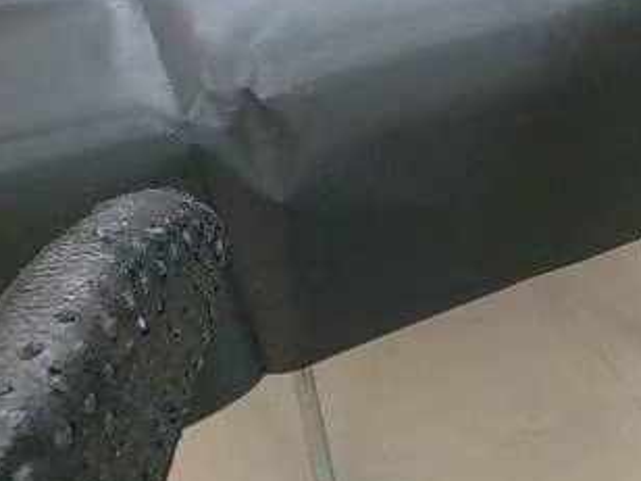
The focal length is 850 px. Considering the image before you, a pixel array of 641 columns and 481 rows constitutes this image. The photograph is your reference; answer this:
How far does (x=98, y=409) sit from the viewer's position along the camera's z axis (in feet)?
0.236

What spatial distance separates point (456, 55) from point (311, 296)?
97 millimetres

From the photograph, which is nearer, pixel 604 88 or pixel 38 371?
pixel 38 371

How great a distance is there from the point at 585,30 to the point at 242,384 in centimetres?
17.7

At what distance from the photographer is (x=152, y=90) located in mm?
261

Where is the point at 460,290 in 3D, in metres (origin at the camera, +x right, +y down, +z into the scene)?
(0.053, 0.018, 0.316)

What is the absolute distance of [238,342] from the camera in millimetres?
305

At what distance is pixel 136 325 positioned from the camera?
0.079 meters

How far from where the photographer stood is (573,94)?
27.6 centimetres

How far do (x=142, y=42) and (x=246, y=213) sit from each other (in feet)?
0.214

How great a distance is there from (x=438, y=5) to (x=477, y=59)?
0.024m

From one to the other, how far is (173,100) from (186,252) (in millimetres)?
174

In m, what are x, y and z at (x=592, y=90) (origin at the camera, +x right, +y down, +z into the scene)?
(0.094, -0.051, 0.277)

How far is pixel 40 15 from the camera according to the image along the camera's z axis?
0.287 meters

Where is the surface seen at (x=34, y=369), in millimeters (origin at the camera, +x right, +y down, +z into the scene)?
(-21, 10, 68)

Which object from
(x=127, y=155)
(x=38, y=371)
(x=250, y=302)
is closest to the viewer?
(x=38, y=371)

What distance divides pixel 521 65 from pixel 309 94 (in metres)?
0.072

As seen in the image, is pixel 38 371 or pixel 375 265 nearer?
pixel 38 371

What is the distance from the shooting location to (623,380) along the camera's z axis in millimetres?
960

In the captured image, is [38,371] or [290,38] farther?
[290,38]

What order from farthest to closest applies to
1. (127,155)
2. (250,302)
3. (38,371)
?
(250,302), (127,155), (38,371)

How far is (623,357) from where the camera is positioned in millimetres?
978

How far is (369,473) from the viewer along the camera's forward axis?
36.67 inches
